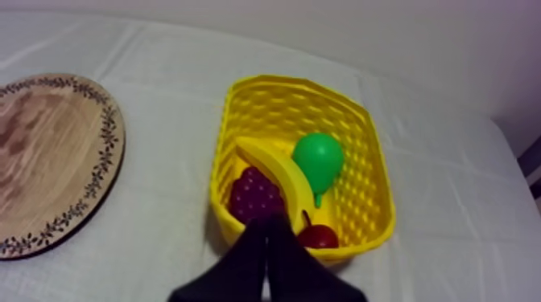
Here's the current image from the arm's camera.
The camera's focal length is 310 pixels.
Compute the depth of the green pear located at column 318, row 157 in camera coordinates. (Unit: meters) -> 0.373
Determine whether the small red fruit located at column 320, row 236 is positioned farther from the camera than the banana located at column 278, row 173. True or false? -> false
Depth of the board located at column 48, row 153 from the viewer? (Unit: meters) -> 0.325
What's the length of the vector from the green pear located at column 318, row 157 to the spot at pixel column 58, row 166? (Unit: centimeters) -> 32.5
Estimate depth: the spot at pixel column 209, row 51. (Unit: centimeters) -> 54.4
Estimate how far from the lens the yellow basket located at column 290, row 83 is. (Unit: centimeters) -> 37.8
